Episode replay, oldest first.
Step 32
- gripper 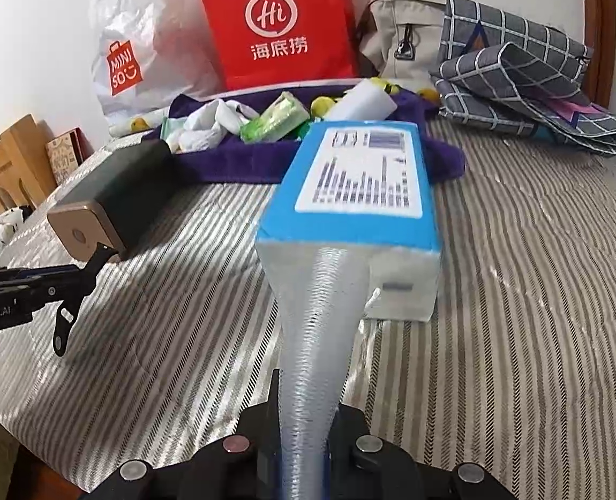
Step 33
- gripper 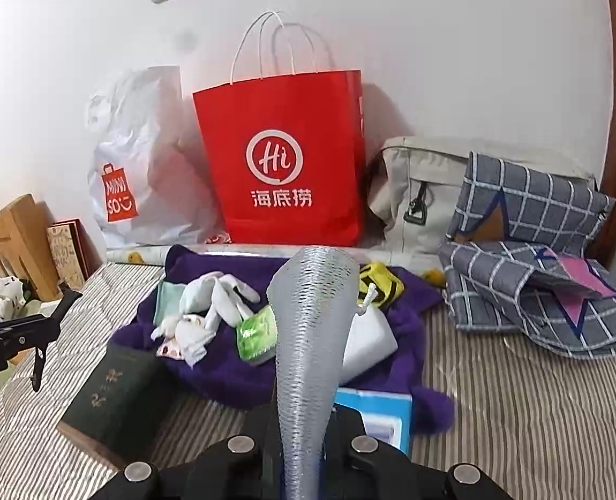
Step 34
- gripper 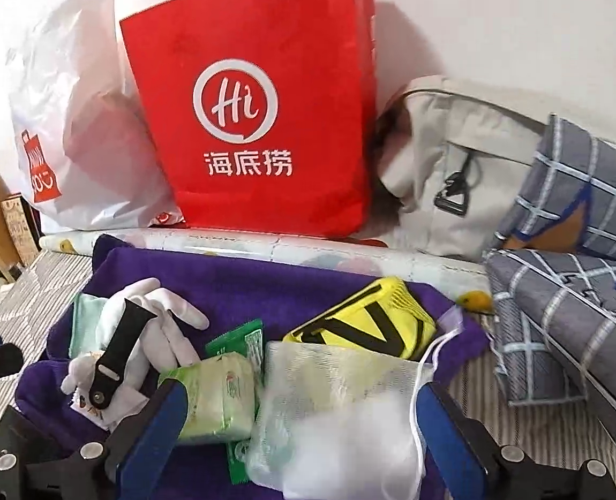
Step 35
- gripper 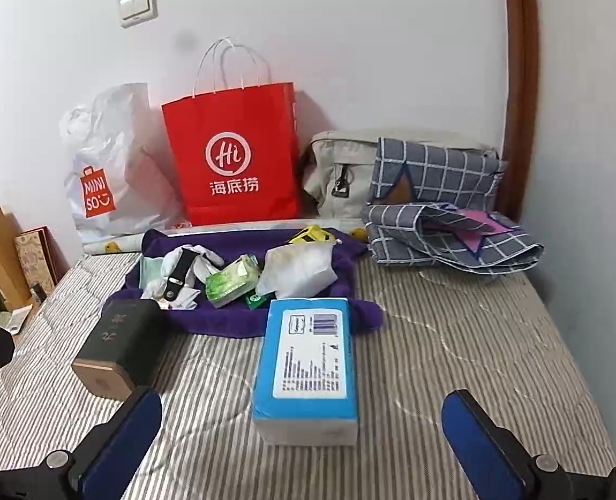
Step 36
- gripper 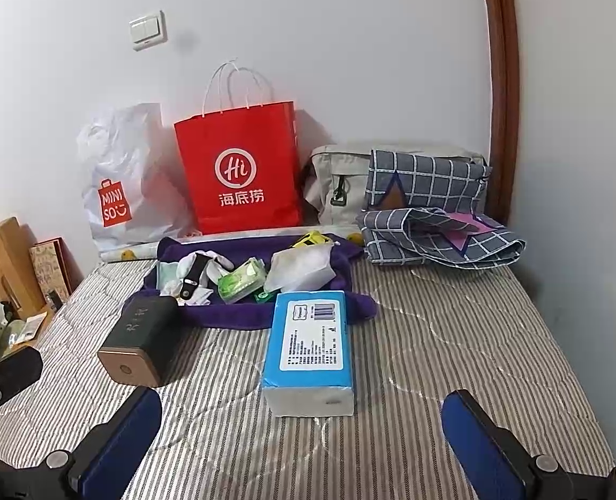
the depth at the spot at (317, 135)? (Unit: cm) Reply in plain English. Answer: The distance between the camera and the spot at (317, 135) comes out to 72.7 cm.
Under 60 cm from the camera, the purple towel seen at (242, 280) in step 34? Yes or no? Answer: yes
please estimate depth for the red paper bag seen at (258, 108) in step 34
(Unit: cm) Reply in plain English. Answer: The range from the camera to the red paper bag seen at (258, 108) in step 34 is 27.6 cm.
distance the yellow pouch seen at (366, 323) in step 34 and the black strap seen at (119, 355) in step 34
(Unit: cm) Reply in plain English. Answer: The black strap seen at (119, 355) in step 34 lies at a distance from the yellow pouch seen at (366, 323) in step 34 of about 19.4 cm.
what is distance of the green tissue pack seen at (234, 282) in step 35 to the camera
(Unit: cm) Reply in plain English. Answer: The green tissue pack seen at (234, 282) in step 35 is at a depth of 44.4 cm.
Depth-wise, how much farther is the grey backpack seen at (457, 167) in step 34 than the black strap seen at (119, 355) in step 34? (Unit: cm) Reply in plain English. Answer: The front-to-back separation from the black strap seen at (119, 355) in step 34 back to the grey backpack seen at (457, 167) in step 34 is 5.3 cm.
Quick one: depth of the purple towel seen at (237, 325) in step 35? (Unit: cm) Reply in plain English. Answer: From where the picture was taken, the purple towel seen at (237, 325) in step 35 is about 39.5 cm away.
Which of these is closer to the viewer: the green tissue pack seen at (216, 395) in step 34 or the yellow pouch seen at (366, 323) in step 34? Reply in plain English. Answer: For the green tissue pack seen at (216, 395) in step 34 versus the yellow pouch seen at (366, 323) in step 34, closer to the camera is the green tissue pack.
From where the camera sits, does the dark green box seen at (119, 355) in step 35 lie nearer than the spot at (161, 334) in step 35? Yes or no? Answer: yes
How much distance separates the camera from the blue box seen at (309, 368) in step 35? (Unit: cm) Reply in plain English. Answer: The image puts the blue box seen at (309, 368) in step 35 at a depth of 28.5 cm.
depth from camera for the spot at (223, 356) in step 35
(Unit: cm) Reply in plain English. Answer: The spot at (223, 356) in step 35 is at a depth of 37.9 cm.
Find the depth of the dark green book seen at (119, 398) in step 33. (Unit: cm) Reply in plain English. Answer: In camera coordinates, the dark green book seen at (119, 398) in step 33 has a depth of 24.6 cm.
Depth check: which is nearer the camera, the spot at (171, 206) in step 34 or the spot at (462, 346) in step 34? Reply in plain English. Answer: From the camera's viewpoint, the closer of the spot at (171, 206) in step 34 and the spot at (462, 346) in step 34 is the spot at (462, 346) in step 34.
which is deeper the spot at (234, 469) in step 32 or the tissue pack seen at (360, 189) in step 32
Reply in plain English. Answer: Between the spot at (234, 469) in step 32 and the tissue pack seen at (360, 189) in step 32, the object deeper in the scene is the tissue pack seen at (360, 189) in step 32.
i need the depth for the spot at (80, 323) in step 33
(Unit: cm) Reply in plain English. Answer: From where the picture was taken, the spot at (80, 323) in step 33 is about 43.9 cm away.
